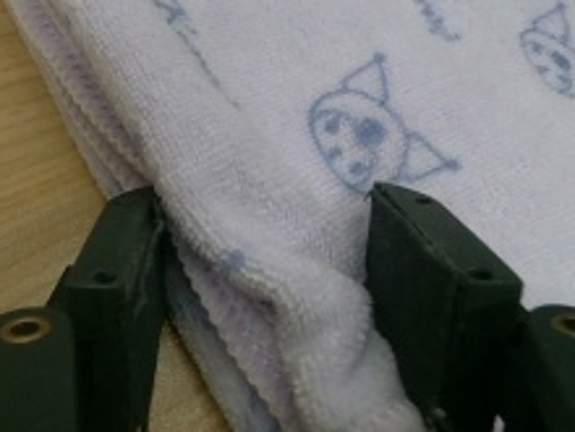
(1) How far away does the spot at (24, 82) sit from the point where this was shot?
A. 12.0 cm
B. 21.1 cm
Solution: A.
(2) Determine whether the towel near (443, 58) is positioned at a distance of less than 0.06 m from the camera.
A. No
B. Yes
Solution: A.
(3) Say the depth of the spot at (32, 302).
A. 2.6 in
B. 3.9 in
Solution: B.
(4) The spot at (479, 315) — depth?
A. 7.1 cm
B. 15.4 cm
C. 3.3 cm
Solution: A.
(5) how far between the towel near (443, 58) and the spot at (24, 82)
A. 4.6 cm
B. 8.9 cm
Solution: B.
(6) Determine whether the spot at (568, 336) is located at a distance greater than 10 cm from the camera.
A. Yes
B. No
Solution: B.
